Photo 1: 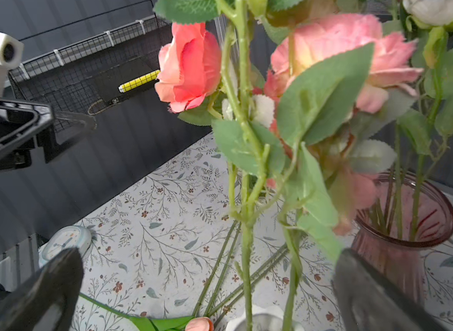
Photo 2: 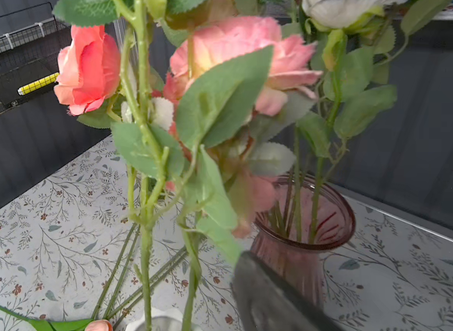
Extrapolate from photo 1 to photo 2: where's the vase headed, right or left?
left
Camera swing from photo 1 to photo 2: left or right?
right
